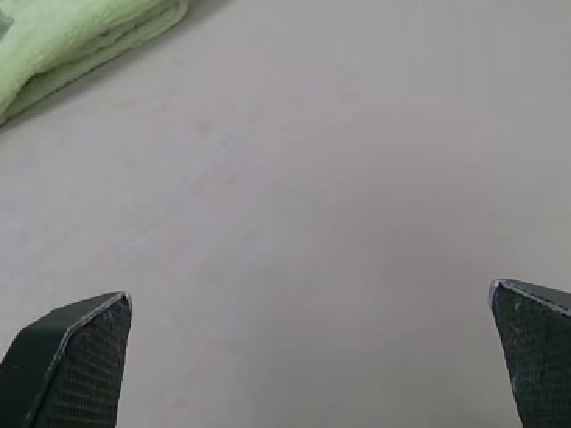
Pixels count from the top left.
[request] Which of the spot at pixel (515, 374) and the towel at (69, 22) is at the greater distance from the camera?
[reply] the towel at (69, 22)
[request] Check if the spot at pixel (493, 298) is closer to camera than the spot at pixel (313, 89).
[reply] yes
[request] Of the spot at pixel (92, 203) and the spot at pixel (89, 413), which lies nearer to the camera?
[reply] the spot at pixel (89, 413)
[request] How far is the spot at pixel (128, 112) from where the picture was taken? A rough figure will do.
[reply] 329 millimetres
